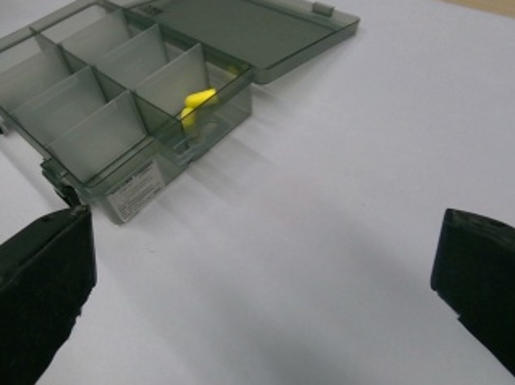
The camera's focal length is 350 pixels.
The maximum extent of the white label is roughly 34 mm.
From the camera's viewpoint, the closer of the grey plastic compartment box and the white label is the white label.
